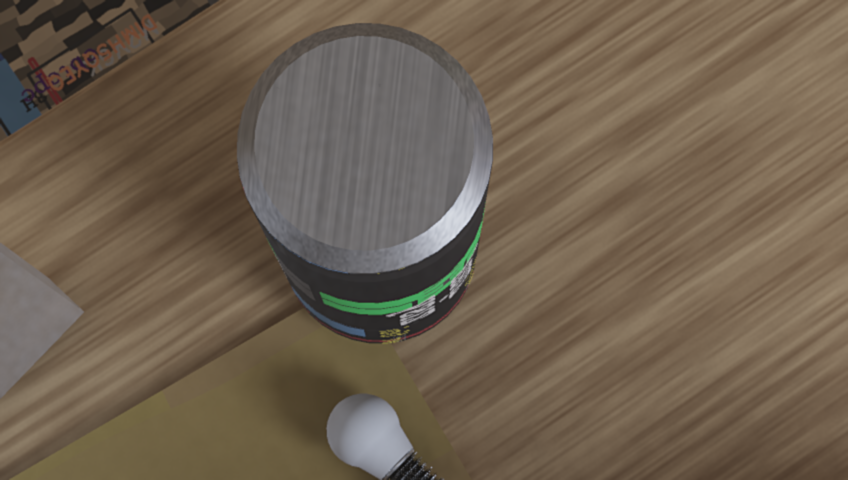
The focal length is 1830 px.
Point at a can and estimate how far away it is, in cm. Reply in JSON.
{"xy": [369, 177], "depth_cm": 37.2}
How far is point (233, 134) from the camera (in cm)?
51.4
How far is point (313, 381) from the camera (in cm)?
49.9
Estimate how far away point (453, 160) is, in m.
0.373
